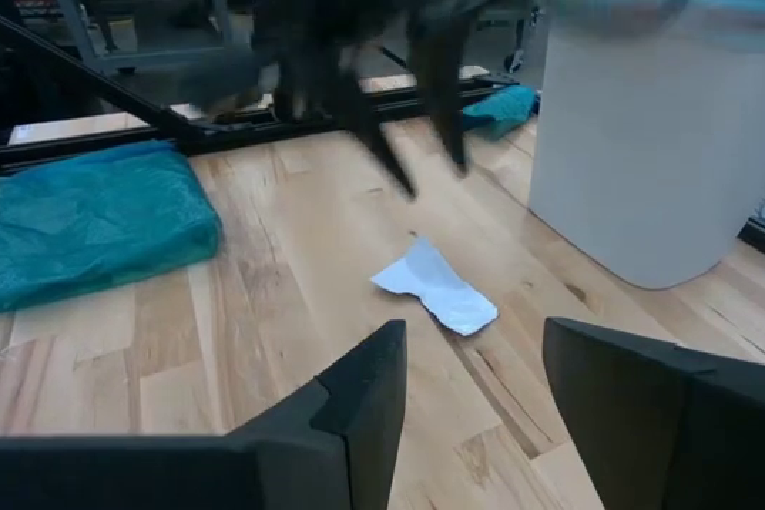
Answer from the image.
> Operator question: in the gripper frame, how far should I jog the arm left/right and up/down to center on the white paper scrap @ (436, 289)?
left by 0.6 centimeters, down by 11.9 centimeters
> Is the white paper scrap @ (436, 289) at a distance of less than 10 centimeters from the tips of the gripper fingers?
no
